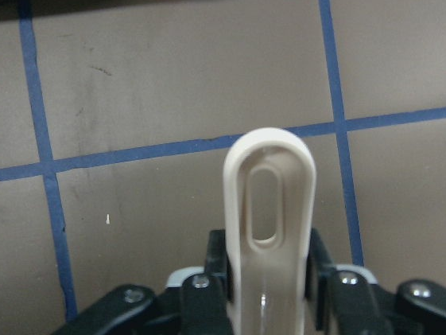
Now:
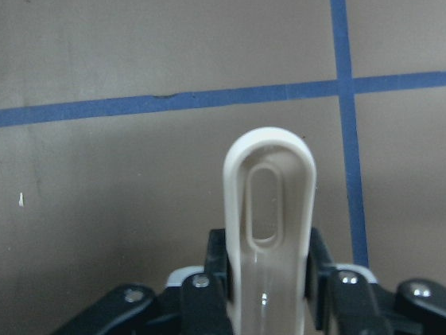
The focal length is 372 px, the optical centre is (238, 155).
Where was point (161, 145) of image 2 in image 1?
[208, 175]
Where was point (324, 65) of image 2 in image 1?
[324, 111]
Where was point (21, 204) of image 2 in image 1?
[107, 223]
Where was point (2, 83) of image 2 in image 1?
[92, 134]
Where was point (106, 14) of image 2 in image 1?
[165, 82]
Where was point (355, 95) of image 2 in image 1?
[348, 132]
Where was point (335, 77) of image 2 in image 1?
[332, 120]
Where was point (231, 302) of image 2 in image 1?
moved
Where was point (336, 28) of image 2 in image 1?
[332, 84]
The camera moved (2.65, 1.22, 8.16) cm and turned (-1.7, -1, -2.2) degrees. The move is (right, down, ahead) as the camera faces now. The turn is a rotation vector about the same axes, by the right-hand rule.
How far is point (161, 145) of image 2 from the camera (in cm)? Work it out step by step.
In image 1: (208, 175)
Lens distortion: small
Without the rotation = (208, 175) rotated by (1.7, 1, 2.2) degrees = (214, 163)
Shift in x = 214 - 161 = 53 px
Pixels from centre = 214 - 238 = -24 px
Depth = (focal length * move right - pixels from centre * move ahead) / shift = (372 * 2.65 - (-24) * 8.16) / 53 = (985.8 - (-195.84)) / 53 = 1181.64 / 53 = 22.3 cm
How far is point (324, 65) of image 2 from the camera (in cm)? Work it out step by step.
In image 1: (324, 111)
Lens distortion: small
Without the rotation = (324, 111) rotated by (1.7, 1, 2.2) degrees = (333, 103)
Shift in y = 103 - 65 = 38 px
Pixels from centre = 103 - 155 = -52 px
Depth = (focal length * move down - pixels from centre * move ahead) / shift = (372 * 1.22 - (-52) * 8.16) / 38 = (453.84 - (-424.32)) / 38 = 878.16 / 38 = 23.1 cm
